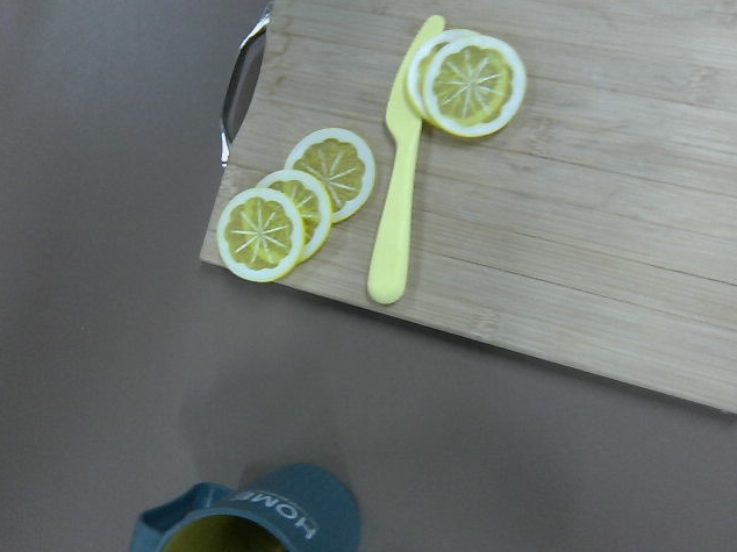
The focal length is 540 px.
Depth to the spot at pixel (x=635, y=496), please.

The camera is 294 mm from the spot at pixel (x=635, y=496).

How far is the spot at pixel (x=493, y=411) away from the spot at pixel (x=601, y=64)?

Somewhere around 207 mm.

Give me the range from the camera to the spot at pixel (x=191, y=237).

366 mm, roughly.

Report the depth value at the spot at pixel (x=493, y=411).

314 mm or so.

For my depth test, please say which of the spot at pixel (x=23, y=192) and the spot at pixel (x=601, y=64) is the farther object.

I'd go with the spot at pixel (x=23, y=192).

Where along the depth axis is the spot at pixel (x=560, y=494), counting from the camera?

303 mm from the camera.

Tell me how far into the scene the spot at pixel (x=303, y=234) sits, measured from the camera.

It's roughly 321 mm from the lens.

